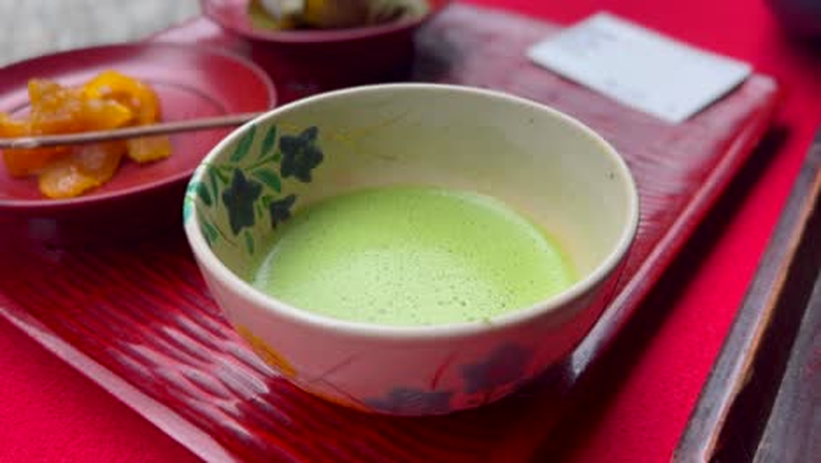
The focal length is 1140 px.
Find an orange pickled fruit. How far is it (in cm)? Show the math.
Location: (72, 111)
Opposite edges: (32, 104), (132, 118)
Span in the image = sqrt((132 - 32)^2 + (118 - 104)^2) = 101 px
Real span ≈ 3.3 cm
Depth = focal length * real span / span in the image = 1140 * 3.3 / 101 = 37.2 cm
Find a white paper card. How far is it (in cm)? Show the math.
Location: (639, 67)
Opposite edges: (535, 44), (732, 88)
Span in the image = sqrt((732 - 535)^2 + (88 - 44)^2) = 202 px
Real span ≈ 8.3 cm
Depth = focal length * real span / span in the image = 1140 * 8.3 / 202 = 46.8 cm
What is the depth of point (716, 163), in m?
0.398
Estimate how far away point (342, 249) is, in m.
0.323
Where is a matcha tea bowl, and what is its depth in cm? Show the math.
Location: (413, 242)
Opposite edges: (192, 242), (634, 235)
Span in the image = sqrt((634 - 192)^2 + (242 - 235)^2) = 442 px
Real span ≈ 12.4 cm
Depth = focal length * real span / span in the image = 1140 * 12.4 / 442 = 32.0 cm
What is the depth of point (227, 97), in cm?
41.2
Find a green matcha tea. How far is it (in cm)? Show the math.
Location: (413, 258)
Opposite edges: (265, 258), (563, 258)
Span in the image = 563 - 265 = 298 px
Real span ≈ 8.4 cm
Depth = focal length * real span / span in the image = 1140 * 8.4 / 298 = 32.1 cm
